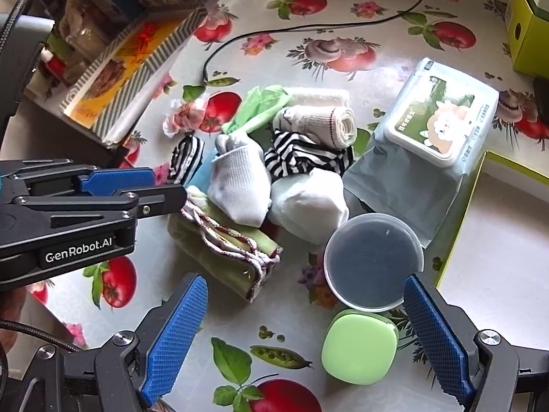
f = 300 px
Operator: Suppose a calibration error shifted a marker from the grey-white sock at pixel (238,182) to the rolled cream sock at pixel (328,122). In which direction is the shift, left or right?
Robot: right
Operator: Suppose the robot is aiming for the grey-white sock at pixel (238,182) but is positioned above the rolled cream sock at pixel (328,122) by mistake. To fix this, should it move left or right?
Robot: left
